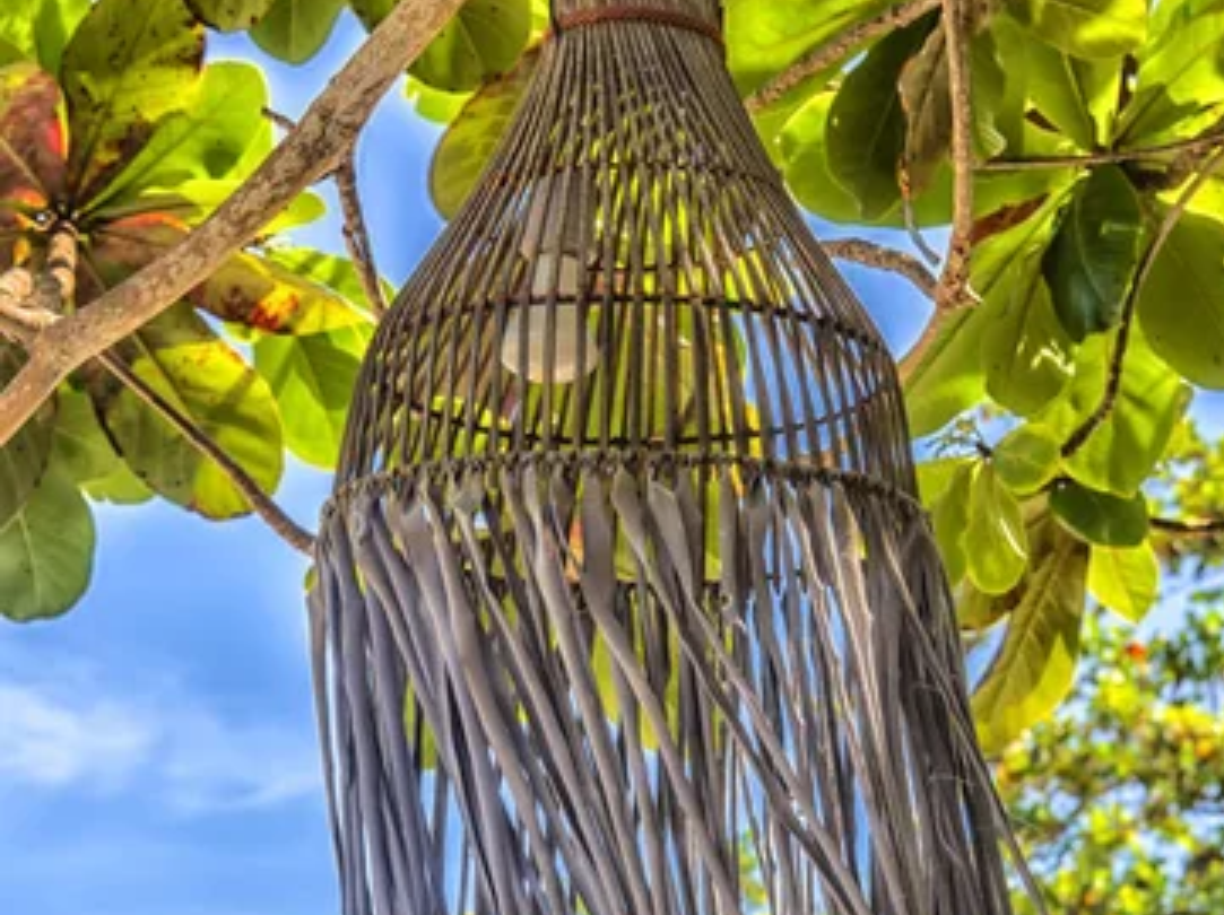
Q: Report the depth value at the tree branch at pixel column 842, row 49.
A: Approximately 1.916m.
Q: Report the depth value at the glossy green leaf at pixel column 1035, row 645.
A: Approximately 2.301m.
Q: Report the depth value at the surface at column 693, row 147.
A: Approximately 1.562m.
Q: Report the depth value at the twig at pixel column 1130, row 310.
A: Approximately 1.942m.
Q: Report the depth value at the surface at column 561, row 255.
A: Approximately 1.521m.
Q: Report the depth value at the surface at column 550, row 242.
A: Approximately 1.531m.
